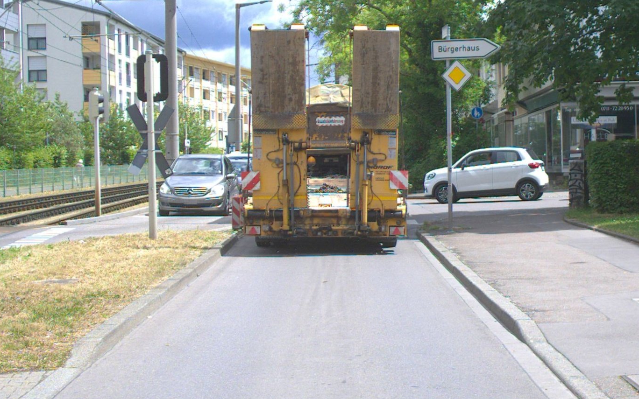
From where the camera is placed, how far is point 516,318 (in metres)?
14.4

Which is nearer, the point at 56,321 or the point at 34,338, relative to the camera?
the point at 34,338

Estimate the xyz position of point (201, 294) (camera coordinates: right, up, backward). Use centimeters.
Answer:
(-129, -103, -1758)

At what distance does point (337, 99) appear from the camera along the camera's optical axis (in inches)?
1390

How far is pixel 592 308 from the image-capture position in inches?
570

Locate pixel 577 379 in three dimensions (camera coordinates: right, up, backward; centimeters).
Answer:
(172, -119, -1065)

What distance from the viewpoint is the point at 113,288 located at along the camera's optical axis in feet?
56.6

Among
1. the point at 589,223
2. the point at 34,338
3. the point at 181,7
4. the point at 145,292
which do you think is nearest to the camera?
the point at 34,338

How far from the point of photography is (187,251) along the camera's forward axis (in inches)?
889

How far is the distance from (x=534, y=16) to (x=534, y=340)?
21443 millimetres

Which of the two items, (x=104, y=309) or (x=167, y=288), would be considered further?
(x=167, y=288)

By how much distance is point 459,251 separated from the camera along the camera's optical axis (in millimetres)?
23145

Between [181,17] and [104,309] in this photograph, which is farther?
[181,17]

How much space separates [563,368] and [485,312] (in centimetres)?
408

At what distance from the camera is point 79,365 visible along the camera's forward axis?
11457 mm

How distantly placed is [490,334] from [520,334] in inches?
9.9

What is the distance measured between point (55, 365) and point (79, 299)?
15.5ft

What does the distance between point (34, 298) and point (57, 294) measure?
0.35 meters

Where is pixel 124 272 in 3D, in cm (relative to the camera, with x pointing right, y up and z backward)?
(-235, -88, -1926)

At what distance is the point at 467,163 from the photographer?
46168mm

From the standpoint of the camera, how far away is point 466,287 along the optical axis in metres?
18.3

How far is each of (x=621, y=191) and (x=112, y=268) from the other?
14.2m

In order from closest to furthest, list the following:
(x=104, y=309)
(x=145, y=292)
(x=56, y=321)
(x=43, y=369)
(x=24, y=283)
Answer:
(x=43, y=369), (x=56, y=321), (x=104, y=309), (x=145, y=292), (x=24, y=283)
